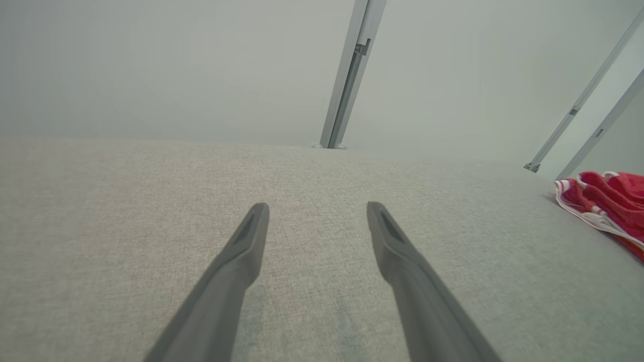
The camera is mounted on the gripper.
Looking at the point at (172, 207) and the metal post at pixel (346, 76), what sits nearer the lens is the point at (172, 207).
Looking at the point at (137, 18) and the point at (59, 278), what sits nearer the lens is the point at (59, 278).
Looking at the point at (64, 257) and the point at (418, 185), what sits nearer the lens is the point at (64, 257).
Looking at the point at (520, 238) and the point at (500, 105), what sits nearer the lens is the point at (520, 238).
